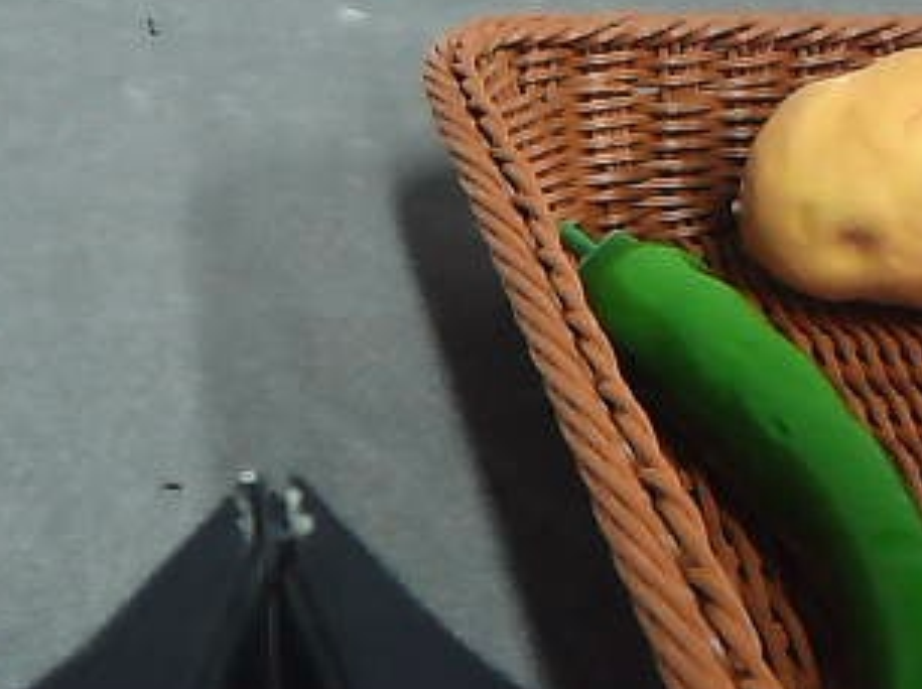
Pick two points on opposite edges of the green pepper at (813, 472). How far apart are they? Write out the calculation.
True span: about 3.0 cm
Opposite edges: (741, 513), (872, 439)
Apparent span = sqrt((872 - 741)^2 + (513 - 439)^2) = 150 px
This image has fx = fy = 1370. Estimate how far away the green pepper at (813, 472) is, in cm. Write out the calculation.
Depth = focal length * true span / apparent span = 1370 * 3.0 / 150 = 27.4 cm
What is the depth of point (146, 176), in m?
0.41
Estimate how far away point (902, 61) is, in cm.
34.0
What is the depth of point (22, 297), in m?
0.36
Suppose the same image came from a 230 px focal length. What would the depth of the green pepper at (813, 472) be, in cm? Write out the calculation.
Depth = focal length * true span / apparent span = 230 * 3.0 / 150 = 4.6 cm
